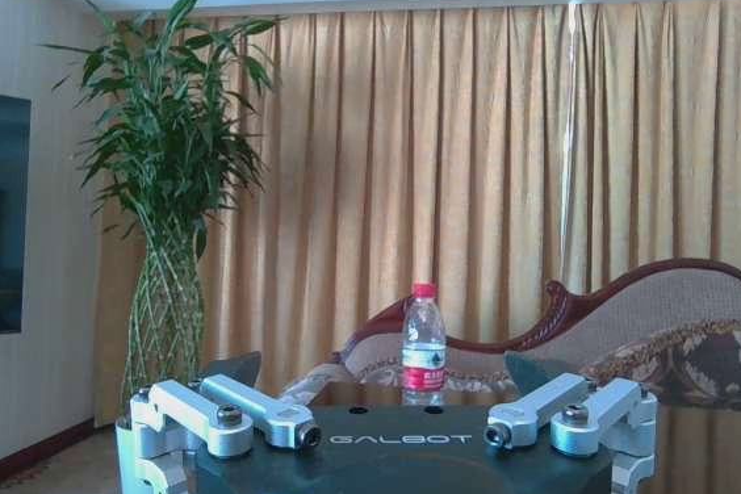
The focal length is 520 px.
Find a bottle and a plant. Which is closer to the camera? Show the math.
Bottle: pixel (425, 333), depth: about 72.0 cm
Plant: pixel (176, 155), depth: about 206.1 cm
Compare the depths: 72.0 < 206.1
Answer: bottle
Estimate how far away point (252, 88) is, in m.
2.829
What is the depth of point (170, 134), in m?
2.040
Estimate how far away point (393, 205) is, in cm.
269.5
